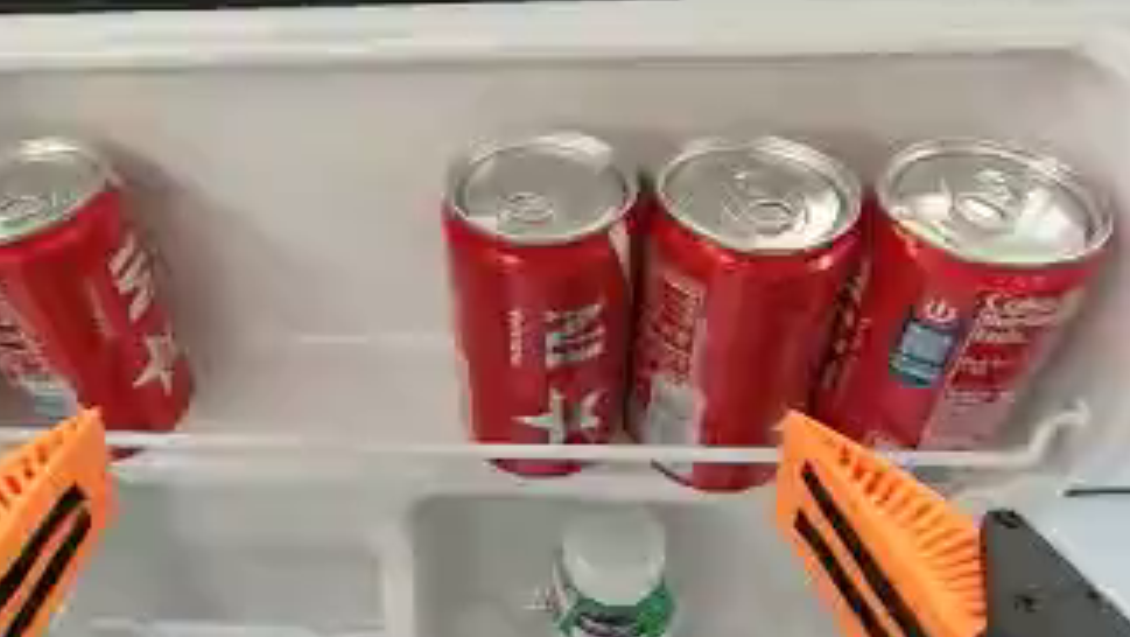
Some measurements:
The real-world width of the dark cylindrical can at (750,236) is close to 5.2 cm.
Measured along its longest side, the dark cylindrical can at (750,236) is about 9.3 cm.
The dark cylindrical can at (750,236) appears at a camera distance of 21.8 cm.
